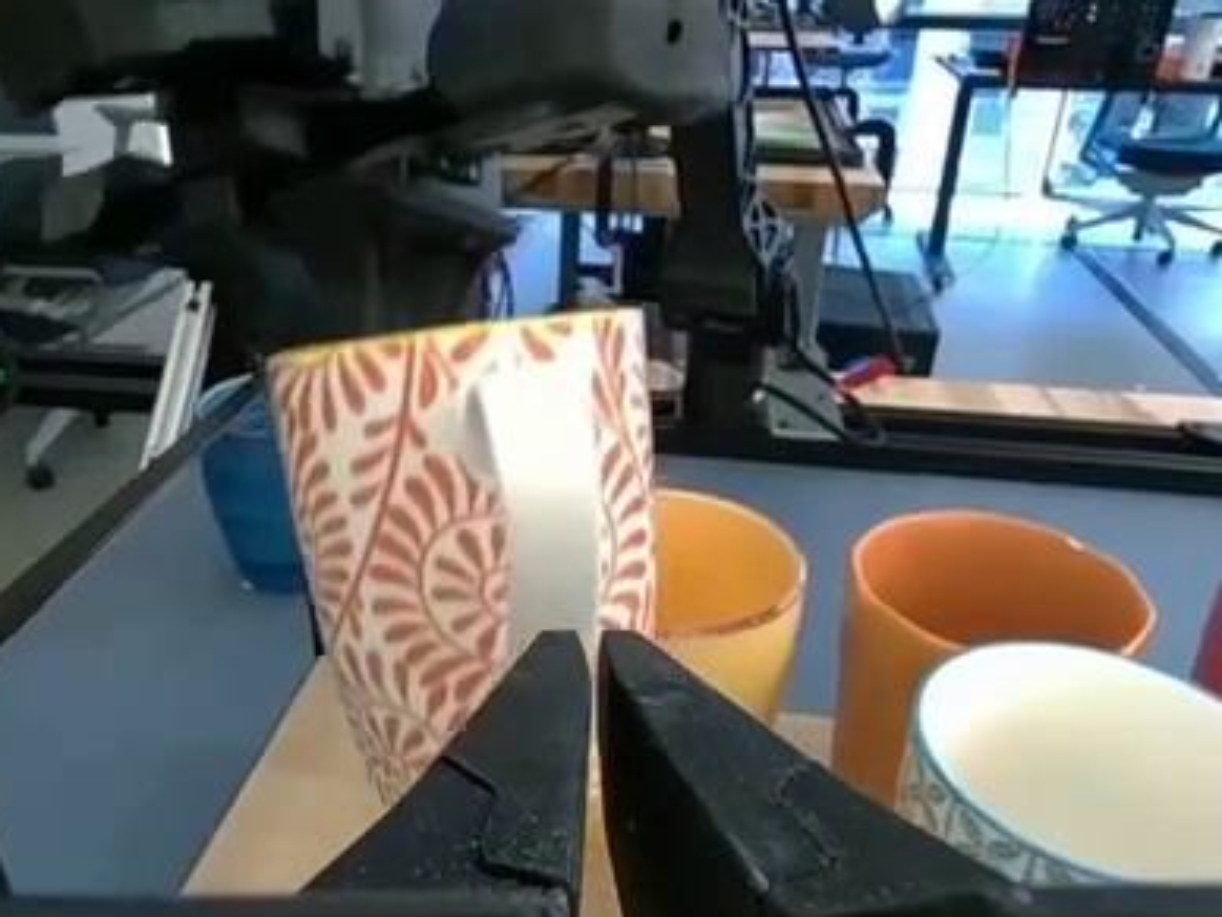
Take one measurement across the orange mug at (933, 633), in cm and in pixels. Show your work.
Physical size ≈ 9.2 cm
Opposite edges: (838, 691), (1081, 544)
Size in the image = sqrt((1081 - 838)^2 + (691 - 544)^2) = 284 px
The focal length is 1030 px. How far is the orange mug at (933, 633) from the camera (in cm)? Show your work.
Depth = focal length * physical size / size in the image = 1030 * 9.2 / 284 = 33.4 cm
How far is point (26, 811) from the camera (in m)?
0.413
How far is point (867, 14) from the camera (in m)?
3.714
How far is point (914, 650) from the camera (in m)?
0.289
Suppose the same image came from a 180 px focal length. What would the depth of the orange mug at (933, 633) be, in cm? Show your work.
Depth = focal length * physical size / size in the image = 180 * 9.2 / 284 = 5.8 cm
